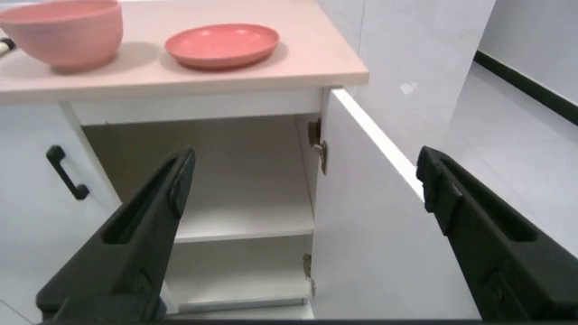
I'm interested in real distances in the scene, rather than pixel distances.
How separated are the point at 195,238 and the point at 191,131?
1.262 ft

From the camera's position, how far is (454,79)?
42.25 inches

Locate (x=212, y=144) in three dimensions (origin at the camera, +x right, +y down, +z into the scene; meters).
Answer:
(-0.210, -0.056, 0.849)

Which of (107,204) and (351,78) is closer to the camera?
(351,78)

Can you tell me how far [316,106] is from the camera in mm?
431

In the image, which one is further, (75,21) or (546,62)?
(546,62)

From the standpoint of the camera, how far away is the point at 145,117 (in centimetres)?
41.4

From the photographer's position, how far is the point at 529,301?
2.57 inches

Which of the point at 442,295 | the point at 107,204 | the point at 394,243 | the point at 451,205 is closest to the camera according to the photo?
the point at 451,205

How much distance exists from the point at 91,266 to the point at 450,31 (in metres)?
1.145

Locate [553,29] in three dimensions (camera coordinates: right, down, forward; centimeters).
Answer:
(141.2, -71.7, 153.8)

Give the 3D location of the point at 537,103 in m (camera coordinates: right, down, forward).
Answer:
(1.449, -0.354, 1.673)

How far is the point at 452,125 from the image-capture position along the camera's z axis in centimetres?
156.6

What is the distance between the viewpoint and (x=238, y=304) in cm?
84.2

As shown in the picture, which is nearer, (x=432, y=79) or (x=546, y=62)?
(x=432, y=79)

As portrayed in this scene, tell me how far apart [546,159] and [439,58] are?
33.43 inches

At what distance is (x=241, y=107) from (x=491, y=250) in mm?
377

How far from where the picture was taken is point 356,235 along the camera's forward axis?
0.389 meters

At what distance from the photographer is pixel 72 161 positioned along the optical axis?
456 millimetres

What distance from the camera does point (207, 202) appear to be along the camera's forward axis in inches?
27.32

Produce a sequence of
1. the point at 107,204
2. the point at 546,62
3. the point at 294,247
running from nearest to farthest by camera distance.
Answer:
the point at 107,204 < the point at 294,247 < the point at 546,62

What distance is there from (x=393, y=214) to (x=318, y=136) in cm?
22.6

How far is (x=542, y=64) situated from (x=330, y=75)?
1.906m
